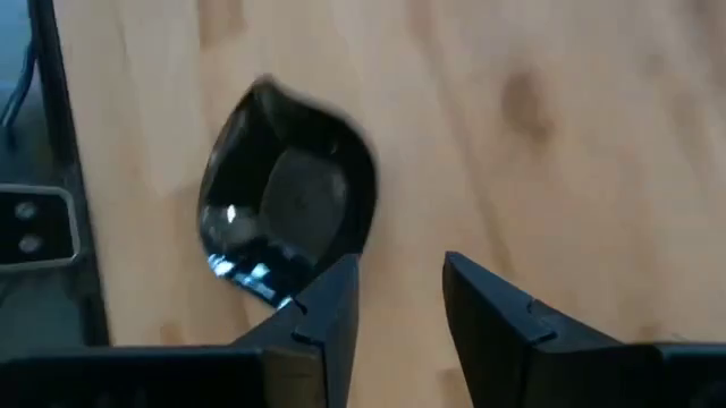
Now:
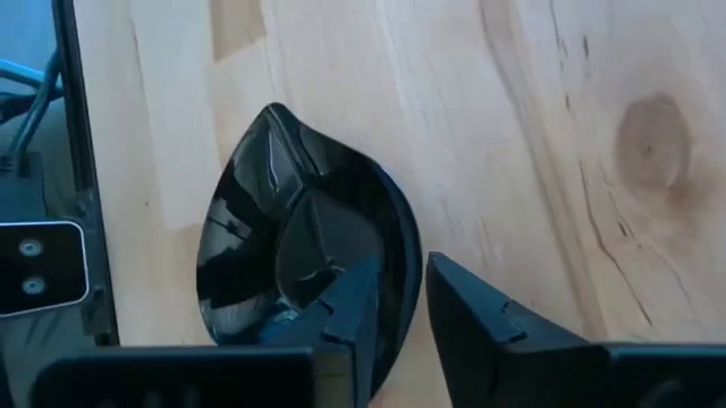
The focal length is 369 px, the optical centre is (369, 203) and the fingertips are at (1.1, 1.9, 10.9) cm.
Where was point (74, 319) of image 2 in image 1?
[59, 281]
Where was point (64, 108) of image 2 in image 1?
[41, 91]
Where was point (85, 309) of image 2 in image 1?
[69, 273]
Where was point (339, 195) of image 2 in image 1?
[313, 150]
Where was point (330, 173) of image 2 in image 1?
[306, 134]
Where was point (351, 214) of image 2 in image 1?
[322, 164]
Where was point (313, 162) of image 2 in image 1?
[292, 126]
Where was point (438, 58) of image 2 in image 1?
[381, 46]
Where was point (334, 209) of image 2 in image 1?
[308, 161]
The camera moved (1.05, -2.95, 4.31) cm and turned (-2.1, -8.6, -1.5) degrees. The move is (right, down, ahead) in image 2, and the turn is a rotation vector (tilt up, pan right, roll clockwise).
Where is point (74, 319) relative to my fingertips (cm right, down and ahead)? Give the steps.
In image 1: (59, 281)
Lens distortion: small
Corrected for the turn = (59, 281) rotated by (2.1, 8.6, 1.5) degrees = (143, 253)
Shift in x = 143 - 74 = 69 px
Pixels from centre = 143 - 369 = -226 px
Depth = (focal length × move right - pixels from centre × move ahead) / shift = (369 × 1.05 - (-226) × 4.31) / 69 = (387.45 - (-974.06)) / 69 = 1361.51 / 69 = 19.7 cm
Right of the camera ≈ -16.1 cm
Down from the camera ≈ 6.3 cm
From the fingertips = (right, down, depth) - fingertips = (-16.1, 6.3, 19.7) - (1.1, 1.9, 10.9) = (-17.2, 4.4, 8.8) cm
Is that point where the fingertips would close? no
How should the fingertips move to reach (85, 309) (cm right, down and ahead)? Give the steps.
In image 1: (69, 273)
Lens distortion: small
Corrected for the turn = (69, 273) rotated by (2.1, 8.6, 1.5) degrees = (152, 246)
Shift in x = 152 - 85 = 67 px
Pixels from centre = 152 - 369 = -217 px
Depth = (focal length × move right - pixels from centre × move ahead) / shift = (369 × 1.05 - (-217) × 4.31) / 67 = (387.45 - (-935.27)) / 67 = 1322.72 / 67 = 19.7 cm
Right of the camera ≈ -15.4 cm
Down from the camera ≈ 5.8 cm
From the fingertips = (right, down, depth) - fingertips = (-15.4, 5.8, 19.7) - (1.1, 1.9, 10.9) = (-16.5, 3.9, 8.8) cm
Is that point where the fingertips would close? no
